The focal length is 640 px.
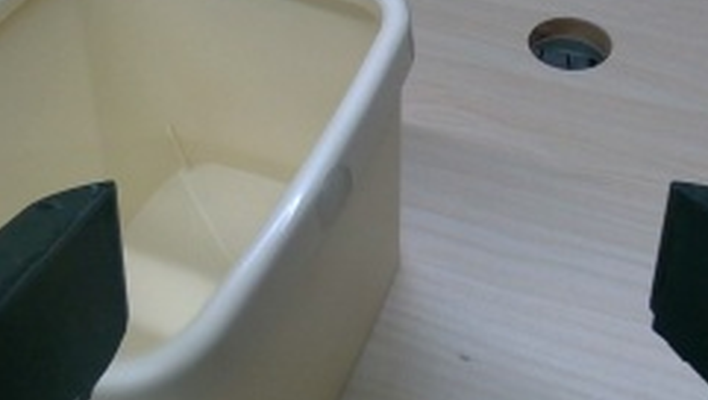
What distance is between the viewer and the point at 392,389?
0.280 meters

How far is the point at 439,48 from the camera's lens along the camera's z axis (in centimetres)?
40.5

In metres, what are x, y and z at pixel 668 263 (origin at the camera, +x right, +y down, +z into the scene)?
(0.045, 0.009, 0.093)

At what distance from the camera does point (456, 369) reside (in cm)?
28.3

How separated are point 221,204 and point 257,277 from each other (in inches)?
7.70

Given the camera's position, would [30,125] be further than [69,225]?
Yes

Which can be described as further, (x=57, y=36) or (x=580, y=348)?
(x=580, y=348)

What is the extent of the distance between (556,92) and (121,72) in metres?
0.241

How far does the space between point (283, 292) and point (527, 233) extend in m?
0.190

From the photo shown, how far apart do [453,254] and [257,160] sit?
0.113 meters

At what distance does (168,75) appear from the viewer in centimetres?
29.6

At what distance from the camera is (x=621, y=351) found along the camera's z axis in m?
0.281

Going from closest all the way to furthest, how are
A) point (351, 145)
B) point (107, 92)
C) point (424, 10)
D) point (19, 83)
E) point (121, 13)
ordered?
point (351, 145) → point (19, 83) → point (121, 13) → point (107, 92) → point (424, 10)

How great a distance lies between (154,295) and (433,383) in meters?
0.140

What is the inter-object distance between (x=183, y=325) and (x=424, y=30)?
241mm

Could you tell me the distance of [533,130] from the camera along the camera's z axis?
1.176 ft

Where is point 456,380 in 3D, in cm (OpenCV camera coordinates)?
(4.4, 7.7, 28.0)

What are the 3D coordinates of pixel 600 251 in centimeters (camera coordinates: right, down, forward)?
(11.8, 2.4, 31.1)

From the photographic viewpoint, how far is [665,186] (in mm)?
329

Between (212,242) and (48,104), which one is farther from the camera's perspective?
(212,242)

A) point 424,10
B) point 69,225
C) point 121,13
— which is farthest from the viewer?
point 424,10

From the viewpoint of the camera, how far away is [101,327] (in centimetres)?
8.2

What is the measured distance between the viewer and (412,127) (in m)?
0.368
